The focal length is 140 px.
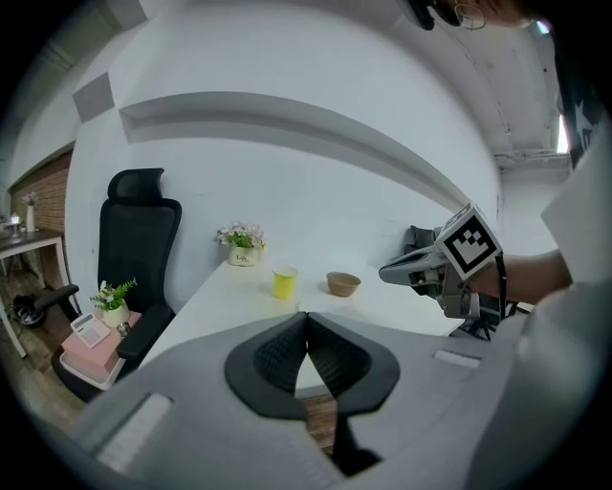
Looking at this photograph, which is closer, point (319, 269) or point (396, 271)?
point (396, 271)

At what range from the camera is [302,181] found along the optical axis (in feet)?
2.21

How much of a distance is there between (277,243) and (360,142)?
0.73 meters

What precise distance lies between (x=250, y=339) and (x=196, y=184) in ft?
2.49

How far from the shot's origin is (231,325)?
9.45 inches

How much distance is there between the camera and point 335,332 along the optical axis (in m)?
0.08

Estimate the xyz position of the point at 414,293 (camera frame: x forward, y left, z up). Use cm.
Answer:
(48.3, -43.6, -20.0)

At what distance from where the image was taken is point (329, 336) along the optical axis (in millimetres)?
80

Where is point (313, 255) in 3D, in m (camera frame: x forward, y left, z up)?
(0.757, -0.038, -0.061)

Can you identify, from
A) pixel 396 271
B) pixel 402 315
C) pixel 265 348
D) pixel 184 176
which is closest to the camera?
pixel 265 348

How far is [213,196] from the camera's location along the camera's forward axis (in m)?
0.58

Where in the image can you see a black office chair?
(135, 259)

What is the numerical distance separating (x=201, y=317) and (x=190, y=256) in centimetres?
51.1

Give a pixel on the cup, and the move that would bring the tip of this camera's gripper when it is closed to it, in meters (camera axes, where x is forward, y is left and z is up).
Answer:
[284,282], offset (0.246, 0.062, -0.046)

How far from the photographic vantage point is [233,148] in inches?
22.24

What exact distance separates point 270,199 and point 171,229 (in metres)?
0.46

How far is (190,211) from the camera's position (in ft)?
1.86

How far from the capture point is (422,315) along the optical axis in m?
0.33

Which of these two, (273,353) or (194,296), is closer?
(273,353)
